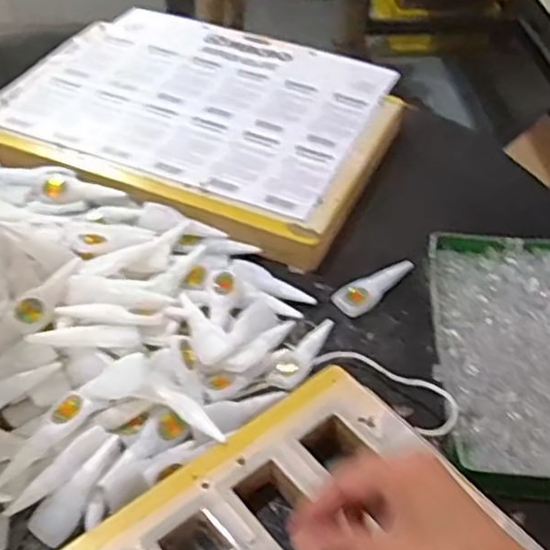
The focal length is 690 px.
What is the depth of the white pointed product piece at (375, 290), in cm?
64.9
